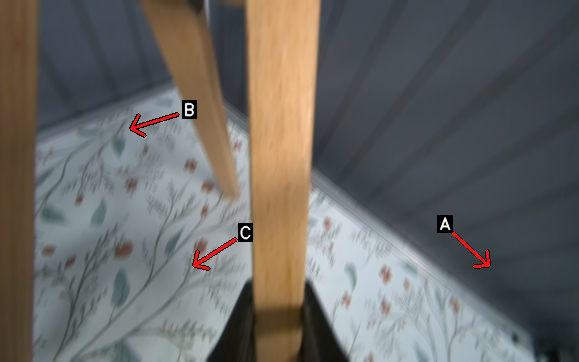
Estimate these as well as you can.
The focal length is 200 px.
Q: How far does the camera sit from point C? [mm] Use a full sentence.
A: The camera sees point C at a depth of 218 mm.
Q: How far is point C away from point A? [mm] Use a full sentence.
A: Taking depth into account, point C and point A are 382 mm apart.
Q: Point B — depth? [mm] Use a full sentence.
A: Measured from the camera, point B is 294 mm away.
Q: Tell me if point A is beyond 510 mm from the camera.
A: Nope
